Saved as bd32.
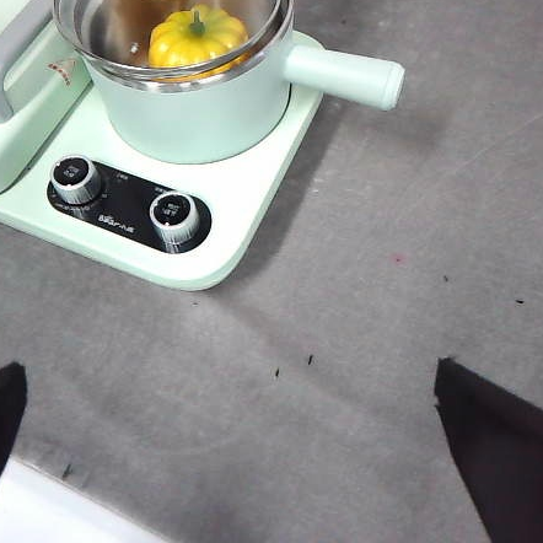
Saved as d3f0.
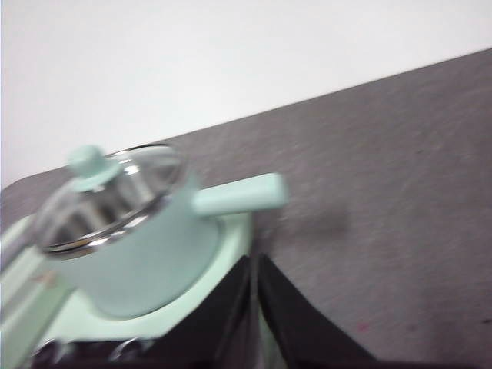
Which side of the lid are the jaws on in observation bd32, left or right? Right.
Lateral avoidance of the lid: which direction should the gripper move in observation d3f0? Right.
